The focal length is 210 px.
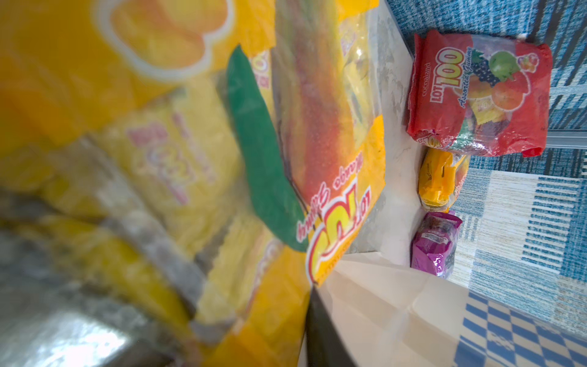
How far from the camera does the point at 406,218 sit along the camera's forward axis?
0.378 metres

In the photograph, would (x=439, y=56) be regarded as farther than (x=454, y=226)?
No

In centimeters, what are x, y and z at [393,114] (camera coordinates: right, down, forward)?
(14.3, -7.6, 26.2)

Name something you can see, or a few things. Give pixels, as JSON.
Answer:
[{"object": "mango packet", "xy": [330, 127]}]

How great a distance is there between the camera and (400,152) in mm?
302

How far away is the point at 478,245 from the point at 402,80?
0.597m

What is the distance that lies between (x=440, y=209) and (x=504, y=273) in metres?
0.349

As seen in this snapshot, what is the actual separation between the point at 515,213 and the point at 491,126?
0.484 metres

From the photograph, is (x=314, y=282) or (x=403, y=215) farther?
(x=403, y=215)

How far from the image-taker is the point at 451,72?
0.260m

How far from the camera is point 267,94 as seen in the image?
7.2 centimetres

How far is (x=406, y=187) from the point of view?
34.9cm

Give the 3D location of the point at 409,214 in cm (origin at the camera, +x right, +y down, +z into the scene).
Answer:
(24.1, 6.6, 38.7)

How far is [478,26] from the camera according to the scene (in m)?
0.264

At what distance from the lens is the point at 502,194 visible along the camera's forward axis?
1.849ft

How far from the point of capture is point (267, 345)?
6.6 centimetres

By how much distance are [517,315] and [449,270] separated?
15.27 inches

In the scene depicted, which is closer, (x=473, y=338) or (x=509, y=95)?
(x=473, y=338)
